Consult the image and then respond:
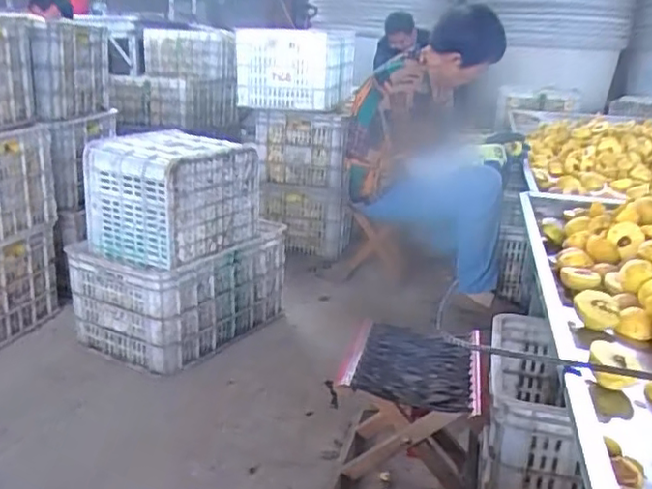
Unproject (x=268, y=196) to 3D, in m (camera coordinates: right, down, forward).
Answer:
(-0.213, -0.177, 2.331)

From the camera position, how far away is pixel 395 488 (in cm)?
120.9

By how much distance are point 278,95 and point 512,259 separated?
98.2 centimetres

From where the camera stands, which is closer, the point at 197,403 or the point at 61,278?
the point at 197,403

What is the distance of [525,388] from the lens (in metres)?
1.342

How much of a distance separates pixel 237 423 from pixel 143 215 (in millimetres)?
535

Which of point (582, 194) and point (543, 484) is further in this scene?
point (582, 194)

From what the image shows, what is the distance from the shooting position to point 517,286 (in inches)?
80.31

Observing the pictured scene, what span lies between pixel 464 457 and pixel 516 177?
54.71 inches

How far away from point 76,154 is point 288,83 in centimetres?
77.2

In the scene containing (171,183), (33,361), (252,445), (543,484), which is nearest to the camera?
(543,484)

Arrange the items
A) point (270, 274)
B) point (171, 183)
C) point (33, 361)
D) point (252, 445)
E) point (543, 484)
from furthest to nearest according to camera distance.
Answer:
point (270, 274), point (33, 361), point (171, 183), point (252, 445), point (543, 484)

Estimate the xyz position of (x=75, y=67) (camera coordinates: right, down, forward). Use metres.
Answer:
(-0.715, -0.507, 1.799)

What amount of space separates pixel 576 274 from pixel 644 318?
7.92 inches

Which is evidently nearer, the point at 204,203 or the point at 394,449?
the point at 394,449

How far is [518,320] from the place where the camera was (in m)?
1.296

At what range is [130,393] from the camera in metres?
1.437

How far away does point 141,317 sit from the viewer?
1489 mm

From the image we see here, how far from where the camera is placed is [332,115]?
218.3 cm

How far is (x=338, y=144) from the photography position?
217.6cm

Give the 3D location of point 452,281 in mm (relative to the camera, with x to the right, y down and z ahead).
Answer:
(401, 118, 1997)

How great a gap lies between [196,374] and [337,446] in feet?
1.373

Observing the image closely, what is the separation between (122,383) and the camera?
148.4 centimetres
